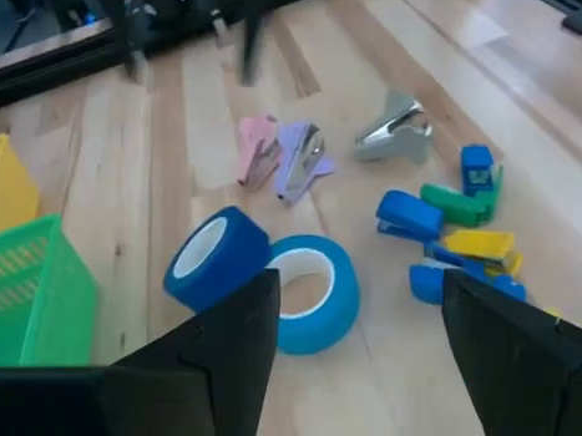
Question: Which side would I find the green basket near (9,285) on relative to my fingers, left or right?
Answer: Left.

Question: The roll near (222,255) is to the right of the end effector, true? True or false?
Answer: False.

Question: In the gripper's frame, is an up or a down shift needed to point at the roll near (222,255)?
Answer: Down.

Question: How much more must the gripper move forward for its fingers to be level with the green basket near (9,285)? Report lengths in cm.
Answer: 13.3 cm.

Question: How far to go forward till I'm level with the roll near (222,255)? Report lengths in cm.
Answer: 9.1 cm.

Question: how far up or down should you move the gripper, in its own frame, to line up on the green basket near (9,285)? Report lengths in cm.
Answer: 7.8 cm down.

